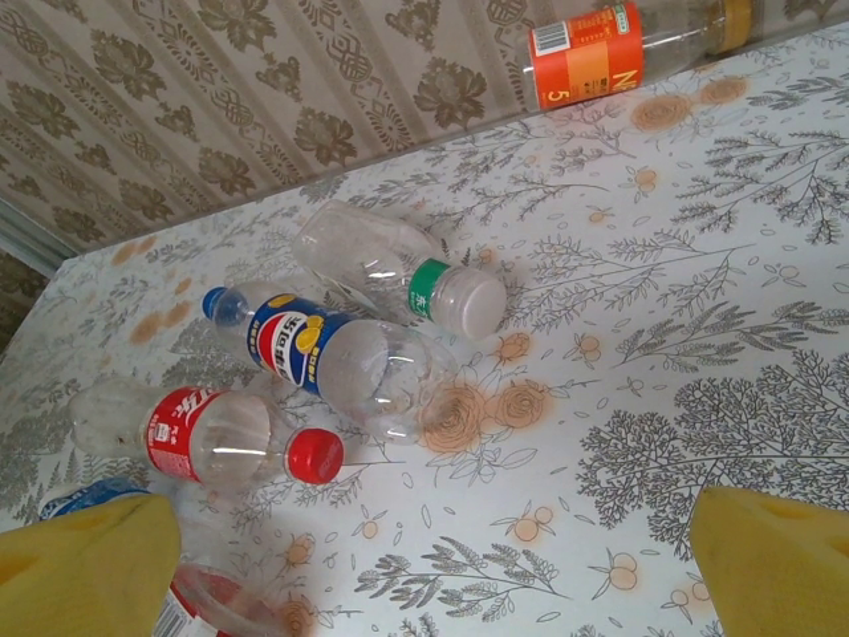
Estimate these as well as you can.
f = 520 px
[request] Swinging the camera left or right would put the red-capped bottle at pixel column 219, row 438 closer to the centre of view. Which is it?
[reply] left
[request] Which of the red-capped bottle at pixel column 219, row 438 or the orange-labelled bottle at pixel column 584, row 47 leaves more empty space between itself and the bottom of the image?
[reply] the orange-labelled bottle
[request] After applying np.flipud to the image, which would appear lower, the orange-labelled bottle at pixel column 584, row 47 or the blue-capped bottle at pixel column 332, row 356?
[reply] the orange-labelled bottle
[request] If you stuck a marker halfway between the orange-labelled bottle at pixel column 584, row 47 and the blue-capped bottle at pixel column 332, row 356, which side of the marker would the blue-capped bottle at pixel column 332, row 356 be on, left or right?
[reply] left
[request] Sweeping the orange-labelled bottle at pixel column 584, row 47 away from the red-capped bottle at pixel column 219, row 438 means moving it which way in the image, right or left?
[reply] right
